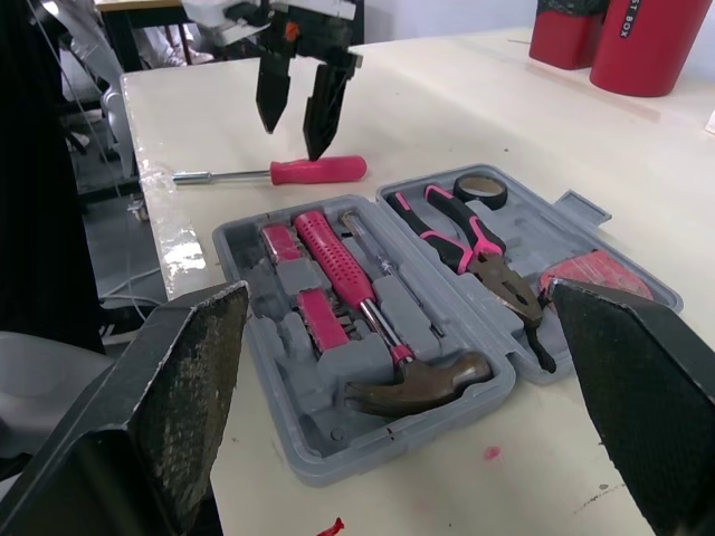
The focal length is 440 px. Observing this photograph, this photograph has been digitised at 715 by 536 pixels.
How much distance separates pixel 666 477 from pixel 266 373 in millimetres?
179

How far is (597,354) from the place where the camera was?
82 mm

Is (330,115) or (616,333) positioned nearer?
(616,333)

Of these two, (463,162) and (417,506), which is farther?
(463,162)

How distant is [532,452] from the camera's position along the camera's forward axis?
21.1cm

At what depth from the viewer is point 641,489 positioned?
0.069 metres

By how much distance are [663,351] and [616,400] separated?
15 millimetres

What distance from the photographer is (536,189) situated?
1.305ft

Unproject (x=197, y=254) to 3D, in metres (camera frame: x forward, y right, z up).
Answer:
(0.326, -0.120, 0.012)

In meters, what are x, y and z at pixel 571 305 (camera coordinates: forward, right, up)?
(0.093, 0.046, -0.008)

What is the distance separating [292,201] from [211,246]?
0.269ft

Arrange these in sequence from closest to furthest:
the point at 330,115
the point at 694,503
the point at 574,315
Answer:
the point at 694,503 < the point at 574,315 < the point at 330,115

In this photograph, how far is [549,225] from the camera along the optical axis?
0.328 meters

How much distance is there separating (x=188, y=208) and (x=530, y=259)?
10.97 inches

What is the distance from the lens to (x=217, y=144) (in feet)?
1.548

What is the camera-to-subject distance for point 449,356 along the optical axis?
234 mm

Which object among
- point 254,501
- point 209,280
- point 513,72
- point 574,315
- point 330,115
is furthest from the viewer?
point 513,72

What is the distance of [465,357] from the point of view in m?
0.229

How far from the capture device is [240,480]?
0.199 m

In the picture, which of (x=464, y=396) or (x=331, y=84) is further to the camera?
(x=331, y=84)

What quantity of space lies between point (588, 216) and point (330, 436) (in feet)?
0.802

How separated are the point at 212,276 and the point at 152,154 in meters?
0.220

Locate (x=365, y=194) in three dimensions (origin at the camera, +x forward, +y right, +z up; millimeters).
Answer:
(385, 7, 66)
